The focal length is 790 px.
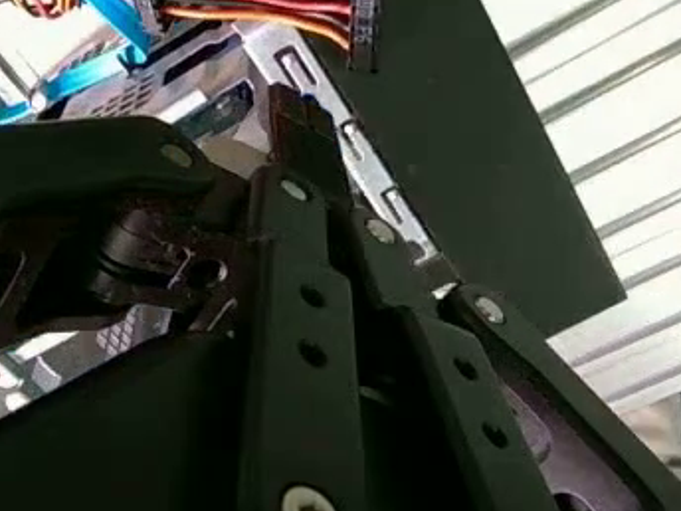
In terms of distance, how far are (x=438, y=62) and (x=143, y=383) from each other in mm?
122

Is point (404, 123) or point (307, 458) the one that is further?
point (404, 123)

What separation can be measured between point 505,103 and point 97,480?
144mm

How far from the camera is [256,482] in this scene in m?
0.066

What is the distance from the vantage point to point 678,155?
41.5cm

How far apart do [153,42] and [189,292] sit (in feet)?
0.517

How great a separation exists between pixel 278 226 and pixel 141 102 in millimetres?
134

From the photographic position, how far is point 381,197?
20.3cm

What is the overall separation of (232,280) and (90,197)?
21 millimetres

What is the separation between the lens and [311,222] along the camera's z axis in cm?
11.7

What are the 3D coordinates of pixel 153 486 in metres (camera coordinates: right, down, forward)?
(-0.017, 0.021, 0.070)

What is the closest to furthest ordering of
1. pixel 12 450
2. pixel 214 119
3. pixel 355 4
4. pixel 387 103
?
pixel 12 450
pixel 355 4
pixel 387 103
pixel 214 119

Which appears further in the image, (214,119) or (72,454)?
(214,119)

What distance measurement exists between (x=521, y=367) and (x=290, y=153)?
0.172 feet

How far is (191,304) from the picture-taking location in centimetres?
11.4

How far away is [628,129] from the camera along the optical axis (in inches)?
15.92

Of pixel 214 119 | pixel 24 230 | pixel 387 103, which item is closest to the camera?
pixel 24 230

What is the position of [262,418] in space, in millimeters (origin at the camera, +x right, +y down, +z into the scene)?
(-7, 15, 73)

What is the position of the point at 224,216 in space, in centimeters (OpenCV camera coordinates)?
(-1.8, -0.6, 11.7)

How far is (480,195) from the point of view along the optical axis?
201 millimetres

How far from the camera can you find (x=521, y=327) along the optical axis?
0.427 feet

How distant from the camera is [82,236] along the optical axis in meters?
0.104

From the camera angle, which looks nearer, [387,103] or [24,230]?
[24,230]
